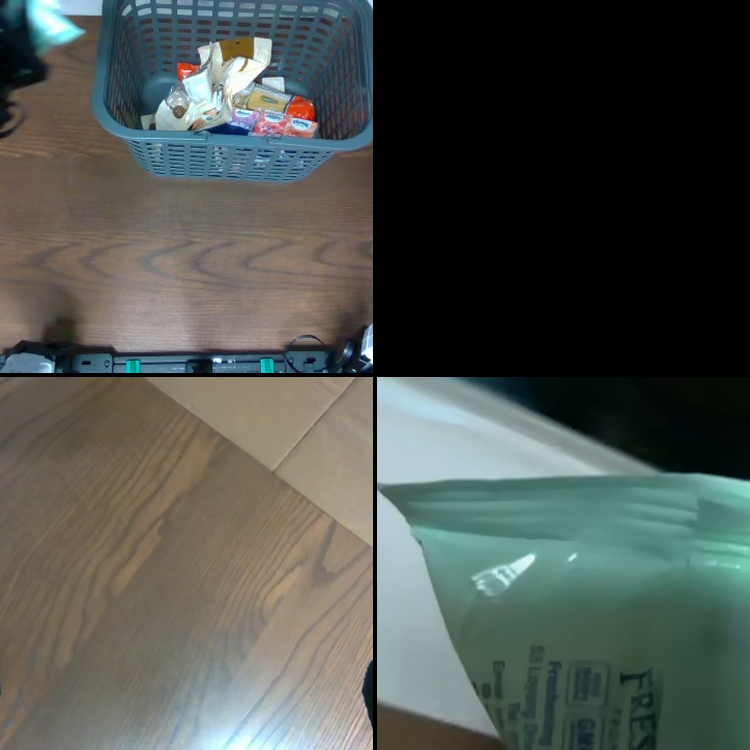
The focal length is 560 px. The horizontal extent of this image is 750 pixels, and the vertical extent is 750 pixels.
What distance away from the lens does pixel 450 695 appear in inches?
26.47

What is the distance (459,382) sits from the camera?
509 millimetres

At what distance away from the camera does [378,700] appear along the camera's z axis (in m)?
0.684

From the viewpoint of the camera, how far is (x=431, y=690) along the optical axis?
26.40 inches

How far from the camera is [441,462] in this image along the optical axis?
51.7 centimetres

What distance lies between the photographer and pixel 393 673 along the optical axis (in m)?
0.661

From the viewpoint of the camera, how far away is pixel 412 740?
657 millimetres

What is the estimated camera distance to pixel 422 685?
66.6 centimetres
